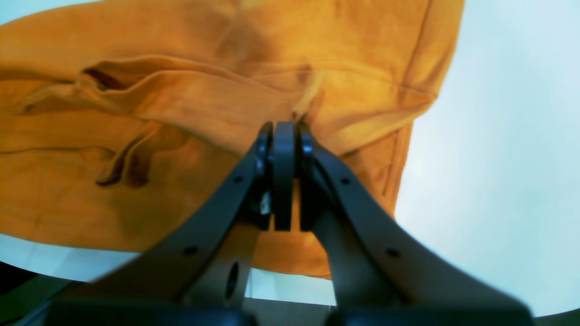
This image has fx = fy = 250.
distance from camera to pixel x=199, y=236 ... 62mm.
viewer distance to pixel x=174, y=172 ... 175mm.
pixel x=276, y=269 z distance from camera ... 195mm.
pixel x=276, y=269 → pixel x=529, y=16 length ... 241mm.
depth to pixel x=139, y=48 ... 164mm.
